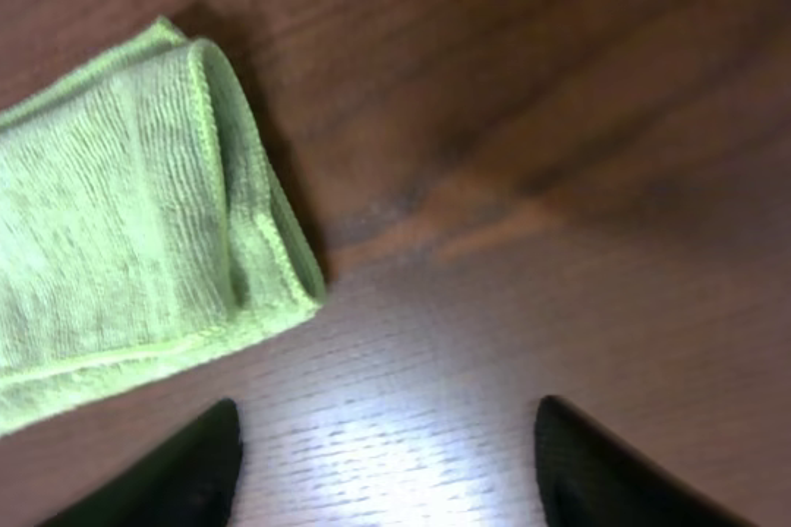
| offset from gripper axis to the cloth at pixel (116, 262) | left 8.9 centimetres / up 0.5 centimetres |
| gripper advance to level with the cloth | 7.1 centimetres |
